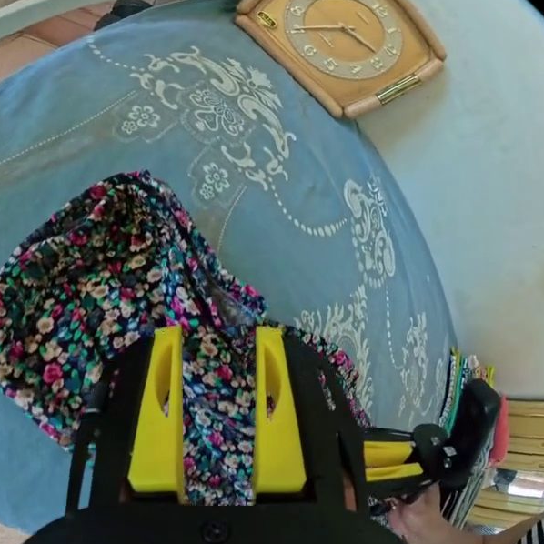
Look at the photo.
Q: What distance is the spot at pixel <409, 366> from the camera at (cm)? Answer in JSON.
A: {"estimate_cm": 80.2}
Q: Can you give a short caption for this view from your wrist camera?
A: Yellow-jawed gripper at a floral cloth on blue bedding
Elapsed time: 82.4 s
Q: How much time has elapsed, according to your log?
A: 82.4 s
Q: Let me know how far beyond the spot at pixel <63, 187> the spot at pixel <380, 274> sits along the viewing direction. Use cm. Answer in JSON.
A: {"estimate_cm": 47.9}
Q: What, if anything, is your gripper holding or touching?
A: It appears to be touching a dark fabric with a colourful flower print, which lies between its jaws.
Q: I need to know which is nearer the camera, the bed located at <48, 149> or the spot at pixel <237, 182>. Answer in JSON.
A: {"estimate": "bed located at <48, 149>"}
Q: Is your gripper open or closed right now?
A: It is partly open, with a gap between the two jaws.
